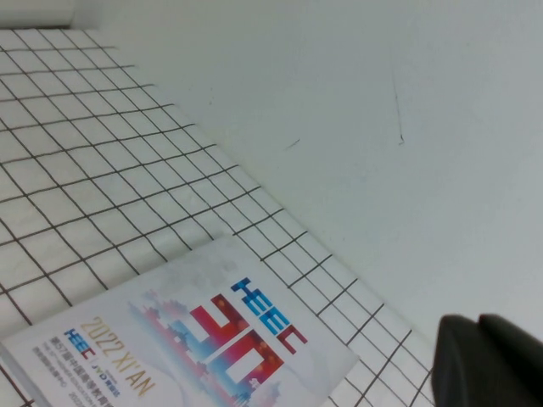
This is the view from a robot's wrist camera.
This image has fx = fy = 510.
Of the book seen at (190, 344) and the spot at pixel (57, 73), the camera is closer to the book seen at (190, 344).
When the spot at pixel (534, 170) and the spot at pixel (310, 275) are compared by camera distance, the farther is the spot at pixel (310, 275).
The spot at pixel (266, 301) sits 0.573 m from the camera.
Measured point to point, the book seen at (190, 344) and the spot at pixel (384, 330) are 0.274 m apart.
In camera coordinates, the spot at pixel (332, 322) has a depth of 0.611 m.
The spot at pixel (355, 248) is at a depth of 0.680 m.
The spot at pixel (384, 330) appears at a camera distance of 0.648 m.
